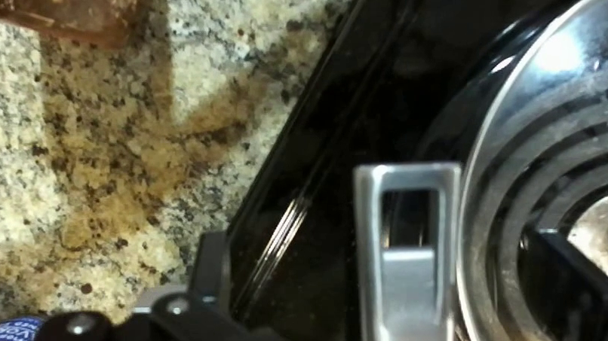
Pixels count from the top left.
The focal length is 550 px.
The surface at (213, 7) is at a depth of 28 centimeters.
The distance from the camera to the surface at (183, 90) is 29 centimeters.
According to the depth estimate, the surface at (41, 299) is 31 centimeters from the camera.
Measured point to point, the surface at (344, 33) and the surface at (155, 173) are 13 centimeters apart.
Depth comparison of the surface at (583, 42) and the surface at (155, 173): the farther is the surface at (155, 173).
